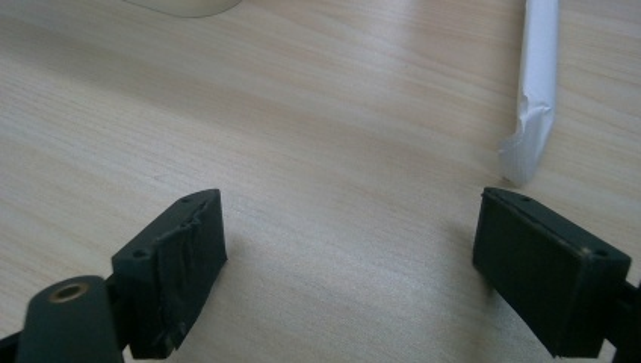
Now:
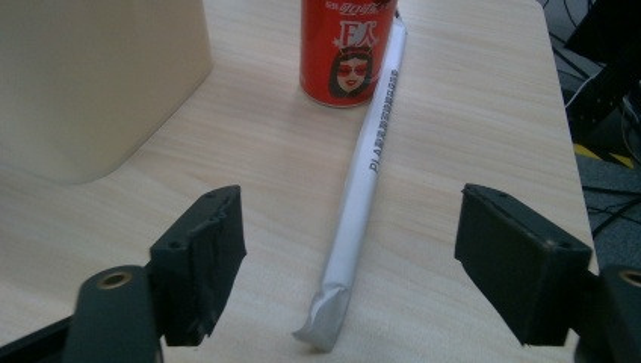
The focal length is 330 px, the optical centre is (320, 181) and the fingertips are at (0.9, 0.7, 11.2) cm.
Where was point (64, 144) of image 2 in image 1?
out of view
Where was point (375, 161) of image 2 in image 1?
out of view
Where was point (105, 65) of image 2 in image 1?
out of view
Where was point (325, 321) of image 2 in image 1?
[531, 139]
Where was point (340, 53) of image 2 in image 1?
out of view
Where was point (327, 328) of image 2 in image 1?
[530, 151]
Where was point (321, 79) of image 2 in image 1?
out of view
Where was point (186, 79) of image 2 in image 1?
out of view
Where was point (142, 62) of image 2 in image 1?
out of view
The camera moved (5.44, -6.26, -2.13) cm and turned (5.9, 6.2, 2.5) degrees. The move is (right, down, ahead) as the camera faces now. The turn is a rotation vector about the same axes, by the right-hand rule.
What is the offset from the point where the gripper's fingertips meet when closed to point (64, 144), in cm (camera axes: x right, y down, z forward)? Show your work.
Match in image 1: out of view, so can't triangulate
Depth by eye ~ 16.0 cm
Right of the camera ~ -12.6 cm
Down from the camera ~ -1.8 cm
From the fingertips = (right, down, depth) - fingertips = (-12.6, -1.8, 16.0) - (0.9, 0.7, 11.2) = (-13.5, -2.5, 4.8) cm
If I closed now, would that point be between the fingertips? no
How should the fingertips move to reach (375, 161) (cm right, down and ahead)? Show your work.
Match in image 1: out of view, so can't triangulate
Depth by eye ~ 18.6 cm
Right of the camera = (x - centre x) * depth / focal length = (375 - 320) * 18.6 / 330 = 3.1 cm
Down from the camera = (y - centre y) * depth / focal length = (161 - 181) * 18.6 / 330 = -1.1 cm
From the fingertips = (right, down, depth) - fingertips = (3.1, -1.1, 18.6) - (0.9, 0.7, 11.2) = (2.2, -1.8, 7.4) cm
If I closed now, would that point be between the fingertips? no
